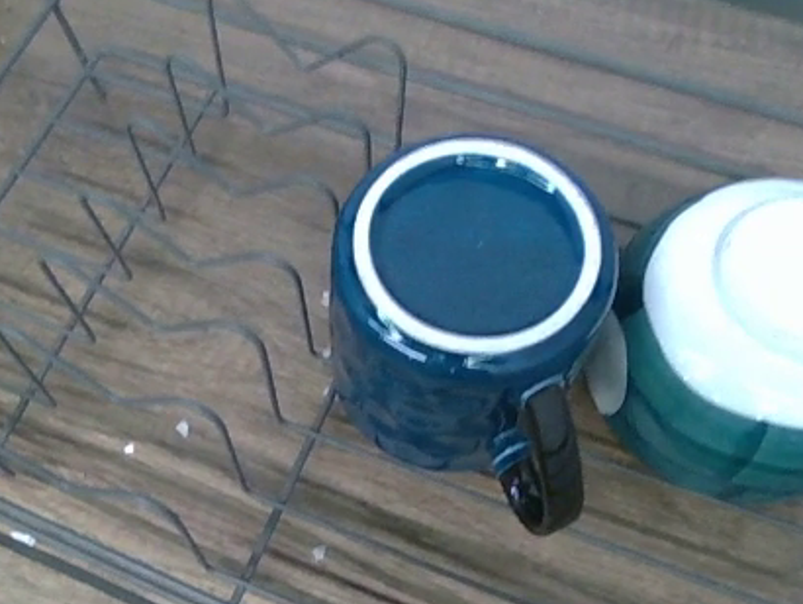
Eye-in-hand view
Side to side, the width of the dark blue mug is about seven centimetres.
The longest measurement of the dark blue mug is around twelve centimetres.
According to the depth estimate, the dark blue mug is twenty-two centimetres from the camera.
